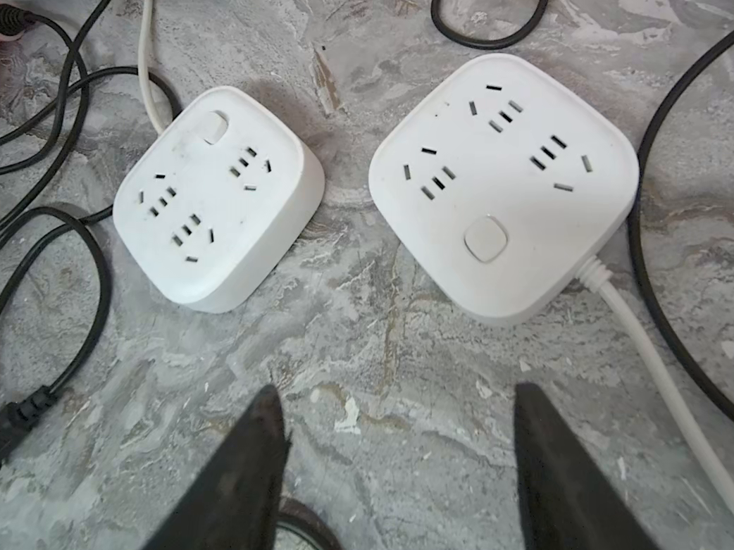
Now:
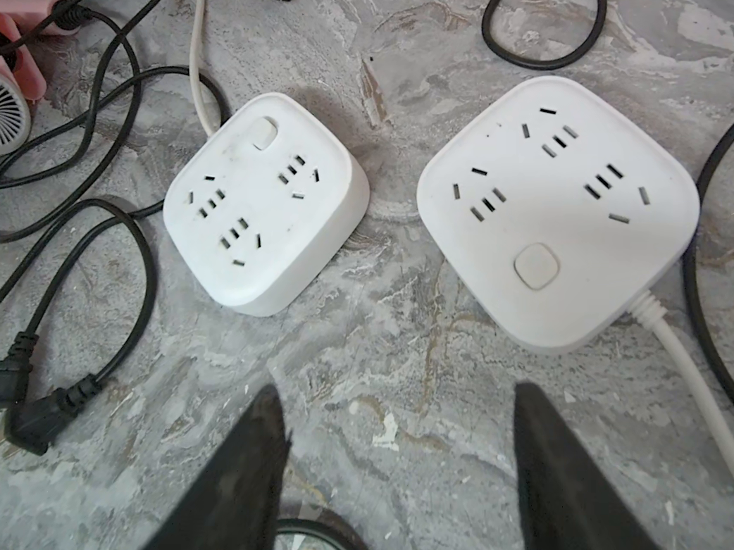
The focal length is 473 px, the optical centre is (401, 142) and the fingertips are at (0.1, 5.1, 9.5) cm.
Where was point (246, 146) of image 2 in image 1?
[196, 141]
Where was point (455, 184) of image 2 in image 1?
[405, 165]
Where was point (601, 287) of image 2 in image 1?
[548, 255]
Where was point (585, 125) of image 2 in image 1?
[529, 99]
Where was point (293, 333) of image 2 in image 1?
[252, 327]
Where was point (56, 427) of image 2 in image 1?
[9, 443]
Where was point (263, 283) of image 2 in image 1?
[217, 278]
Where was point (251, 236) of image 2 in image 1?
[204, 231]
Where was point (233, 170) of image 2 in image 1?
[184, 166]
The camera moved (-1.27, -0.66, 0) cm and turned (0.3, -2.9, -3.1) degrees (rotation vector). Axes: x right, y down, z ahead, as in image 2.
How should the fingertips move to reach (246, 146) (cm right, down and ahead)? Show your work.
Same point in image 1: (196, 141)
Lens distortion: small
With the camera's turn undone = (196, 141) rotated by (-0.3, 2.9, 3.1) degrees = (224, 133)
Shift in x = 224 − 246 = -22 px
Pixels from centre = 224 − 401 = -177 px
Depth = (focal length × move right − pixels from centre × move ahead) / shift = (473 × (-1.27) − (-177) × 0) / (-22) = (-600.71 − 0) / (-22) = -600.71 / (-22) = 27.3 cm
Right of the camera = (x − centre x) × depth / focal length = (246 − 401) × 27.3 / 473 = -8.9 cm
Down from the camera = (y − centre y) × depth / focal length = (146 − 142) × 27.3 / 473 = 0.2 cm
Offset = (right, down, depth) − fingertips = (-8.9, 0.2, 27.3) − (0.1, 5.1, 9.5) = (-9.0, -4.9, 17.8) cm
Between the fingers? no
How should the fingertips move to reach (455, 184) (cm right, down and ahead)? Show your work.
Same point in image 1: (405, 165)
Lens distortion: small
With the camera's turn undone = (405, 165) rotated by (-0.3, 2.9, 3.1) degrees = (428, 168)
Shift in x = 428 − 455 = -27 px
Pixels from centre = 428 − 401 = 27 px
Depth = (focal length × move right − pixels from centre × move ahead) / shift = (473 × (-1.27) − 27 × 0) / (-27) = (-600.71 − 0) / (-27) = -600.71 / (-27) = 22.2 cm
Right of the camera = (x − centre x) × depth / focal length = (455 − 401) × 22.2 / 473 = 2.5 cm
Down from the camera = (y − centre y) × depth / focal length = (184 − 142) × 22.2 / 473 = 2.0 cm
Offset = (right, down, depth) − fingertips = (2.5, 2.0, 22.2) − (0.1, 5.1, 9.5) = (2.4, -3.1, 12.7) cm
Between the fingers? no
